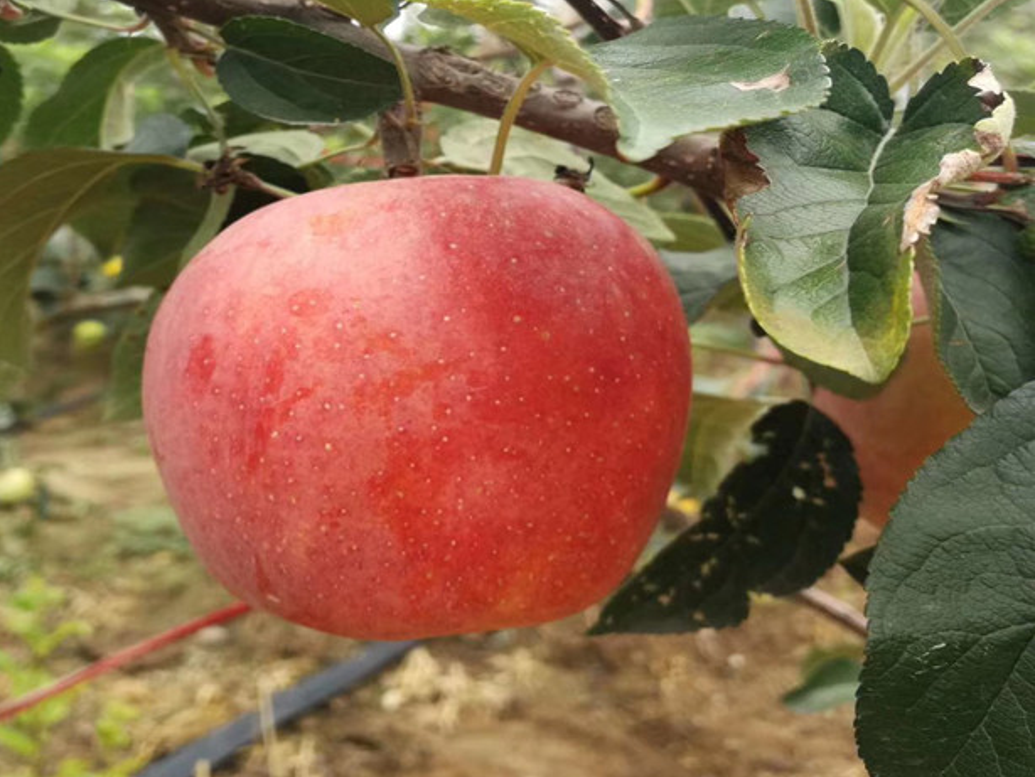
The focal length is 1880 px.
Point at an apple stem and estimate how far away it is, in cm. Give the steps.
Location: (513, 115)
Endpoints: (488, 174), (540, 61)
Size in pixels = √((540 - 488)² + (174 - 61)²) = 124 px
Real size ≈ 2.1 cm
Distance = focal length · real size / size in pixels = 1880 · 2.1 / 124 = 31.8 cm
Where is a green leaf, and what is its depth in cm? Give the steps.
Location: (852, 211)
Endpoints: (798, 353), (949, 66)
Size in pixels = √((949 - 798)² + (353 - 66)²) = 324 px
Real size ≈ 4.7 cm
Distance = focal length · real size / size in pixels = 1880 · 4.7 / 324 = 27.3 cm
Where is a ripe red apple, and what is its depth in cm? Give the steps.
Location: (422, 403)
Endpoints: (149, 428), (690, 383)
Size in pixels = √((690 - 149)² + (428 - 383)²) = 543 px
Real size ≈ 8.9 cm
Distance = focal length · real size / size in pixels = 1880 · 8.9 / 543 = 30.8 cm
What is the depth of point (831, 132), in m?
0.288
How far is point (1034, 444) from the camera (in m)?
0.285
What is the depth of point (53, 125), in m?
0.447
